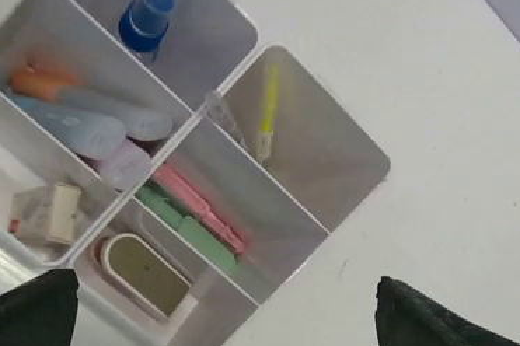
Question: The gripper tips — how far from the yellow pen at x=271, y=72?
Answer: Close to 16.3cm.

